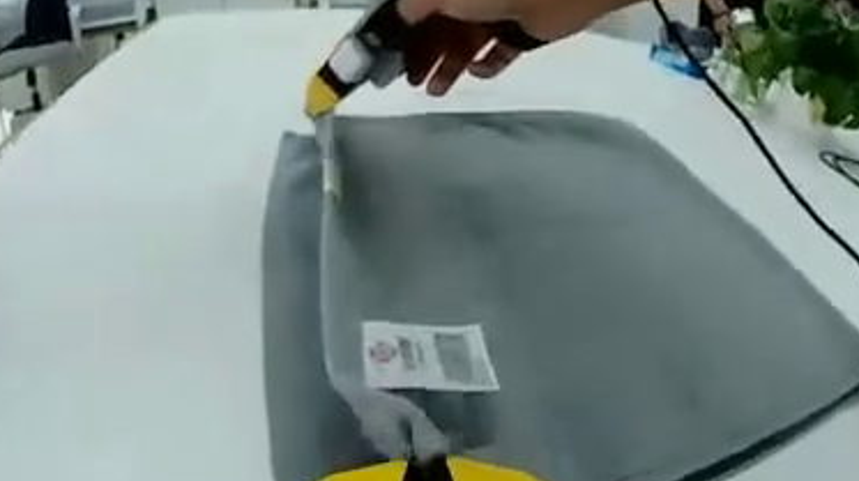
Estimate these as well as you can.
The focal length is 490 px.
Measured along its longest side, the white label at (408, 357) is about 5.4 cm.
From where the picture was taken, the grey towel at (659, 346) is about 23.4 cm away.
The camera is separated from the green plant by 62.6 cm.
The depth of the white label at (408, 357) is 20.0 cm.
